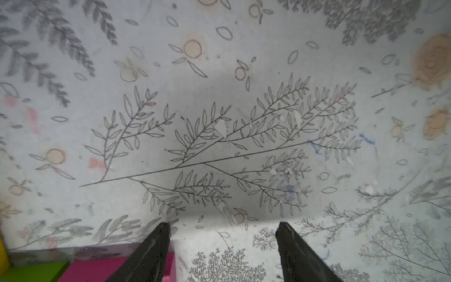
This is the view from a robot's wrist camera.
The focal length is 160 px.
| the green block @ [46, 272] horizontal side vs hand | left |
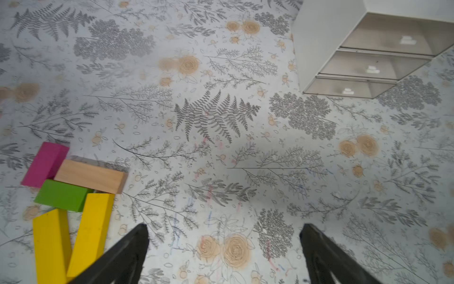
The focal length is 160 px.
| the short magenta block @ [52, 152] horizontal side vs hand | left |
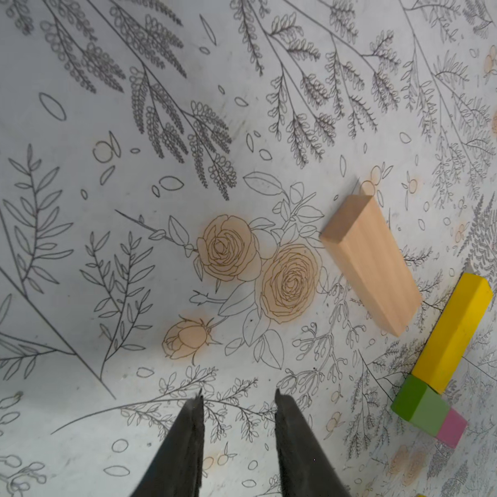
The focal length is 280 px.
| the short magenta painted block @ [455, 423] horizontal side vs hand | right |
